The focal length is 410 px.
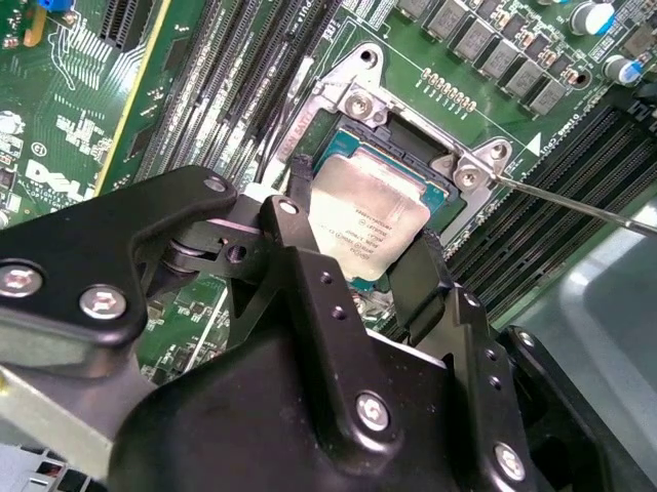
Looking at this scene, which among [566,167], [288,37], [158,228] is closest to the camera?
[158,228]

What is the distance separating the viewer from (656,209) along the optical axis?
0.501 feet

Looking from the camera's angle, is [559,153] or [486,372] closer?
[486,372]

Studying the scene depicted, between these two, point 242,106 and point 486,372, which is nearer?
point 486,372

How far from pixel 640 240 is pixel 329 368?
0.493 ft

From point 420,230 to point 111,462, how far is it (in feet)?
0.381

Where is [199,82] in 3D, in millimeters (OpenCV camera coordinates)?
(-41, -52, 130)

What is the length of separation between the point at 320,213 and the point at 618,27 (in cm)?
10.8

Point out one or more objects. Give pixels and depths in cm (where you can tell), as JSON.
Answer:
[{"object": "open socket", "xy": [395, 149], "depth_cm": 14.1}, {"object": "thin lever", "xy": [575, 200]}, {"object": "cpu", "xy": [372, 210], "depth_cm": 13.9}]

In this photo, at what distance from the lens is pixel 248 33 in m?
0.123

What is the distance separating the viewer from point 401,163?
14.2cm

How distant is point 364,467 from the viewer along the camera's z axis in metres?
0.058

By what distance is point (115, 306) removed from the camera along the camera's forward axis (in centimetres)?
6.2

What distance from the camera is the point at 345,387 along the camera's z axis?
0.062 meters

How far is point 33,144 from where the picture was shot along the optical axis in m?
0.144

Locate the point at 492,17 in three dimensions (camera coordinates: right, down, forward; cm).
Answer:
(4.9, -6.8, 12.0)

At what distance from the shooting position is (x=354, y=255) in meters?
0.146

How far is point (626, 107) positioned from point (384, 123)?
74 millimetres
